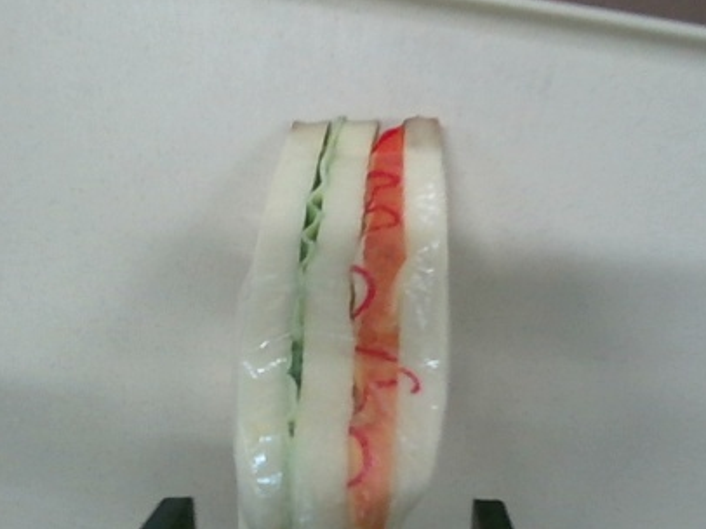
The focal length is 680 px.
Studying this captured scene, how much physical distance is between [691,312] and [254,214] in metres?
0.148

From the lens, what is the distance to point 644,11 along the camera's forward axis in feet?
0.666

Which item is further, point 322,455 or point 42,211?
point 42,211

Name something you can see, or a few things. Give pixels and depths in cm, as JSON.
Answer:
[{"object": "sandwich", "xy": [343, 387], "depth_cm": 14.7}]

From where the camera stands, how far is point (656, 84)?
0.207m

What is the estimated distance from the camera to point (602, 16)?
202 millimetres

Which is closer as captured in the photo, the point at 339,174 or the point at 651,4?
the point at 339,174

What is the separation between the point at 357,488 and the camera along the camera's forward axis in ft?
0.473

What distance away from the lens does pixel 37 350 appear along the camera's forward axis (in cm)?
23.1

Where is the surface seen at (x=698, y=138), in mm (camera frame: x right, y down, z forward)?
(109, -40, 209)

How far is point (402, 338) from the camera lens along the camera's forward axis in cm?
15.0

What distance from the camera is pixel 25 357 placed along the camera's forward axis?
9.12 inches

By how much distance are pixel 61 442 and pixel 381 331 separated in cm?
14.7

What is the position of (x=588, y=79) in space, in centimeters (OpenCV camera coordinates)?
(7.2, -5.7, 20.7)

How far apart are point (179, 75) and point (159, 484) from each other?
0.139 meters

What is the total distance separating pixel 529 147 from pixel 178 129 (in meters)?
0.110

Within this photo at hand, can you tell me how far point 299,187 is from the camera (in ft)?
0.564

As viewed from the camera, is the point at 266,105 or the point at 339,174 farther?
the point at 266,105
